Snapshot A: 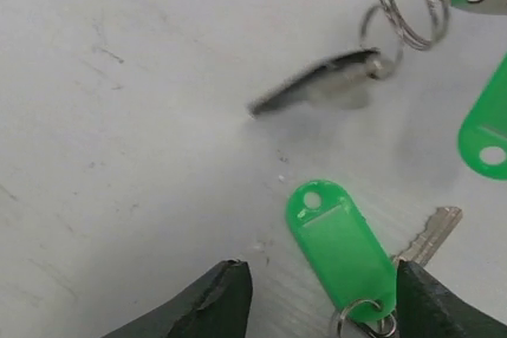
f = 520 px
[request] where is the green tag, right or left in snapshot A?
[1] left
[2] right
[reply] [2]
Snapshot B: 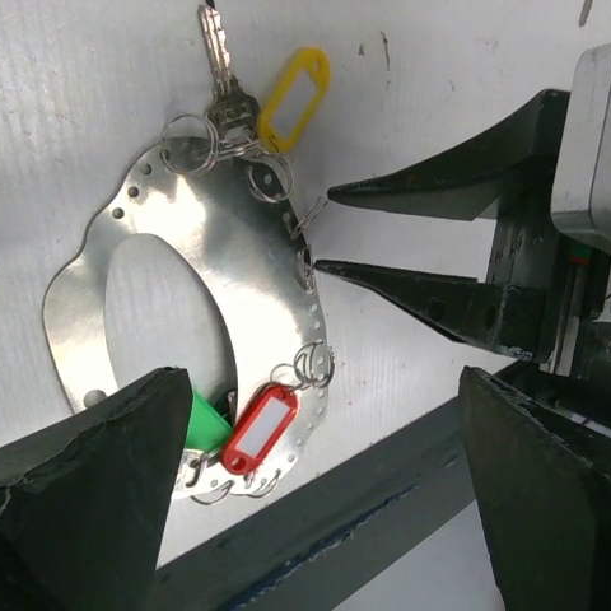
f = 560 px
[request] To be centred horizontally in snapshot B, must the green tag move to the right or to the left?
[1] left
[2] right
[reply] [2]
